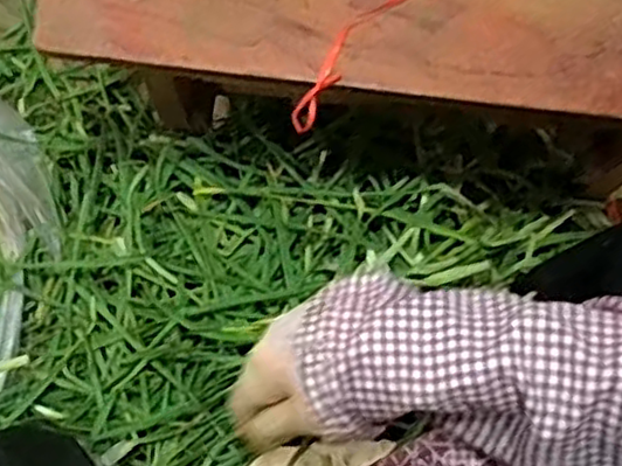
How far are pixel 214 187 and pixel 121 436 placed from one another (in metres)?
0.260

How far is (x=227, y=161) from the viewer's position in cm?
79.0

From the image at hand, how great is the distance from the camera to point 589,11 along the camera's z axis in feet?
1.963

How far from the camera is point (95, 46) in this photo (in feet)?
1.882

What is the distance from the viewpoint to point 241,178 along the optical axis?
31.24 inches

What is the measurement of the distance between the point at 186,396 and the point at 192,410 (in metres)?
0.015

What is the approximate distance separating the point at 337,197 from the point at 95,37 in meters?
0.282

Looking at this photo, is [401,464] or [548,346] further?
[401,464]

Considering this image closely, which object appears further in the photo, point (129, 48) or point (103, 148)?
point (103, 148)

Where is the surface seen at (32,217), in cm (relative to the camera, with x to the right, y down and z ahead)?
(-28.8, -1.5, 78.7)

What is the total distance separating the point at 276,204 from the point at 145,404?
0.764 ft

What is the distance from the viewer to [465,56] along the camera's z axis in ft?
1.907

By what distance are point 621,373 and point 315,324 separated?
15.2 centimetres

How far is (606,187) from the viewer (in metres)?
0.827

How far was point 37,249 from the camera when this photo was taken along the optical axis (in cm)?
78.8

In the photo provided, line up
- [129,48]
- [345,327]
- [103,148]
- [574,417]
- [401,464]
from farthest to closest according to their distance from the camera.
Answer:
[103,148], [129,48], [401,464], [345,327], [574,417]

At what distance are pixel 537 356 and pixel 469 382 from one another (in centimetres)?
3.5

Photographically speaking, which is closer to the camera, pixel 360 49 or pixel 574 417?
pixel 574 417

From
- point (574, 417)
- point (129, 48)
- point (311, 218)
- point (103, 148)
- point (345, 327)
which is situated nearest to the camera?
point (574, 417)

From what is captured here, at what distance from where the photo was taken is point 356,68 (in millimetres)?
577

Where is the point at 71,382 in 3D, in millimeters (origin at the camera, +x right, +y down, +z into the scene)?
(-239, 149, 761)

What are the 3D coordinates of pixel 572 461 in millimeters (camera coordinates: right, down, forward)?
(131, 116, 403)

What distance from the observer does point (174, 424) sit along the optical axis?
2.359 feet
